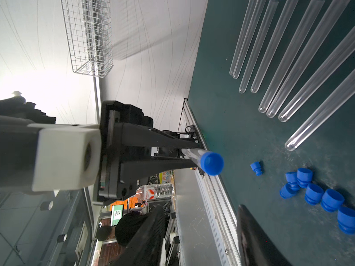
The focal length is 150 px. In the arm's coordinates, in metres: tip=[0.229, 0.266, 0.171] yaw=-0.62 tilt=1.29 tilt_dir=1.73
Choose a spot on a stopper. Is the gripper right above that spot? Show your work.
Stopper: pixel (210, 163)
Spot straight below the gripper: (341, 202)
Error right in the image ≈ 0.003 m
Error up in the image ≈ 0.030 m
Image right, in the arm's axes = (cos(yaw), sin(yaw)) = (cos(-0.62), sin(-0.62)) = (0.814, -0.581)
Image up, in the arm's axes = (-sin(yaw), cos(yaw)) = (0.581, 0.814)
Move = error right · image right + error up · image up = 0.003 · (0.814, -0.581) + 0.030 · (0.581, 0.814) = (0.020, 0.023) m
Target = tip + move = (0.229, 0.266) + (0.020, 0.023) = (0.249, 0.289) m
Length of the move = √(0.020² + 0.023²) = 0.030 m
Lined up (within 0.02 m)? 0.030 ≥ 0.02, so no
